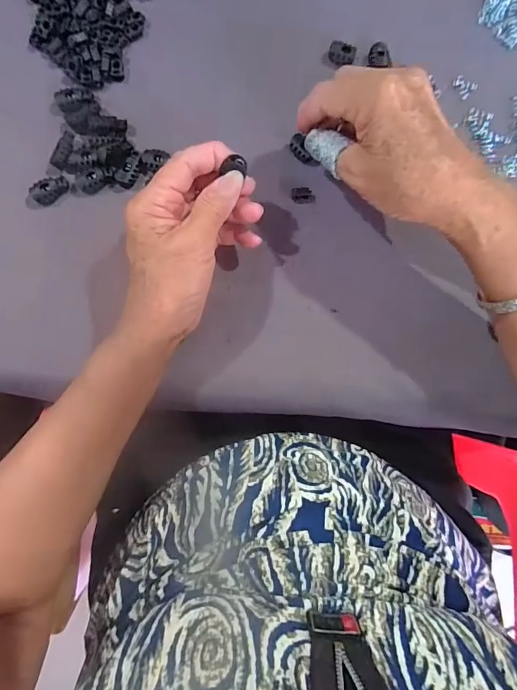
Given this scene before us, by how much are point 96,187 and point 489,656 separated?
1.280 ft

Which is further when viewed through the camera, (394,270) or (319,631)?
(394,270)

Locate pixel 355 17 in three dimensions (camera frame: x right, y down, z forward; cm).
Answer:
(8.3, -28.2, 35.1)

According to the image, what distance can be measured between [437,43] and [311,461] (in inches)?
14.29

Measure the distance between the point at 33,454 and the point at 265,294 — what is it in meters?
0.192

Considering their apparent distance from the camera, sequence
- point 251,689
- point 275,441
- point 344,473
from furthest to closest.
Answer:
1. point 275,441
2. point 344,473
3. point 251,689

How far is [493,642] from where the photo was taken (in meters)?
0.220

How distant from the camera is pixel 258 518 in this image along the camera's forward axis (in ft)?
0.915

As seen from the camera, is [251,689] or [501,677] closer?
[251,689]

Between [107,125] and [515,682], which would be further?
[107,125]

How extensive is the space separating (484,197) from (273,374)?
181 mm

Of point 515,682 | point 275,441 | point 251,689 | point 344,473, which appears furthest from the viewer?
point 275,441

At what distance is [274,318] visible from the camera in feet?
1.040

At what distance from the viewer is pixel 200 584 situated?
25.3 centimetres

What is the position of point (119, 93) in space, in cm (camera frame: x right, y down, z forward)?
(-11.6, -21.0, 34.1)

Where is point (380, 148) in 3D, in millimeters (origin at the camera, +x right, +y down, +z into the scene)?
(72, -115, 239)

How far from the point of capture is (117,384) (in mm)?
259

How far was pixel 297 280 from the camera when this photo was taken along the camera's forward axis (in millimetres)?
318

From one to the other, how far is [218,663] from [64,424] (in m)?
0.158

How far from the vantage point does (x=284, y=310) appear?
31.7 centimetres

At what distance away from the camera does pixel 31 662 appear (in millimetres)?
252

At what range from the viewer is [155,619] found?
0.222 metres

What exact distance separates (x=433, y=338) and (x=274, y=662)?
0.235m
